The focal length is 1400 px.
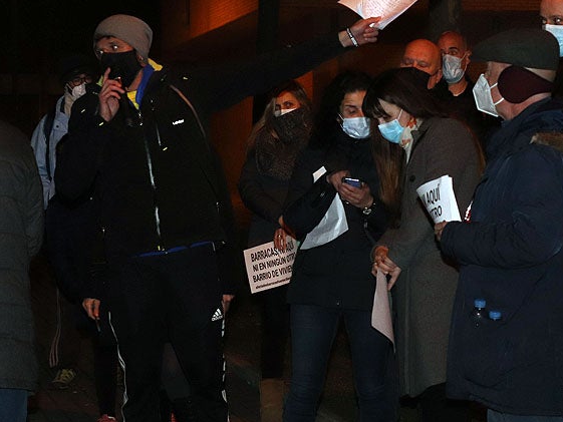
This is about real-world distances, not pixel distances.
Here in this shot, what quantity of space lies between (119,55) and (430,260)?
1.78 m

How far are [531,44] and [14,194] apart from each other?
2.15 metres

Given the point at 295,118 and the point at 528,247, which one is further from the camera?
the point at 295,118

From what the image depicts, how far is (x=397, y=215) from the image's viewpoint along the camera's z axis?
7.08m

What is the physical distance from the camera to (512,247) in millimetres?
5174

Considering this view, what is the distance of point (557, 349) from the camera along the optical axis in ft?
17.4

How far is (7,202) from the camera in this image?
18.6ft

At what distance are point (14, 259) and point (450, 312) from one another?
2158 mm

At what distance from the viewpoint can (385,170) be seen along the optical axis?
23.3 ft

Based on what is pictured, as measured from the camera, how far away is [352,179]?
7.01 metres

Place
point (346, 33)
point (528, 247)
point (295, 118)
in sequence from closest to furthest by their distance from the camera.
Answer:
point (528, 247), point (346, 33), point (295, 118)

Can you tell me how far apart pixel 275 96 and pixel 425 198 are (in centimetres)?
300

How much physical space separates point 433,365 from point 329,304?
2.39ft

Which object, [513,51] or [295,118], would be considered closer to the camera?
[513,51]

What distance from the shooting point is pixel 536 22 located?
89.1ft

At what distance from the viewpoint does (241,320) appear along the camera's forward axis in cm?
1491

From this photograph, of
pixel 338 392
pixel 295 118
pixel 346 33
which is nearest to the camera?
pixel 346 33

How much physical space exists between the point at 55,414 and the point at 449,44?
3.84 meters

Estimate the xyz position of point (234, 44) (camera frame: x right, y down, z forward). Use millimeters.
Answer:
(-1161, -4099, 34558)

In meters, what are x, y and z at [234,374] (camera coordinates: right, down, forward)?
(-0.41, 1.41, 12.10)

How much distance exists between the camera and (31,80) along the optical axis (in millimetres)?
43769

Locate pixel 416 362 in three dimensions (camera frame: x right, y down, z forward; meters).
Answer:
(0.64, 0.72, 6.69)

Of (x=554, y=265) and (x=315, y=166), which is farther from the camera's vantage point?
(x=315, y=166)
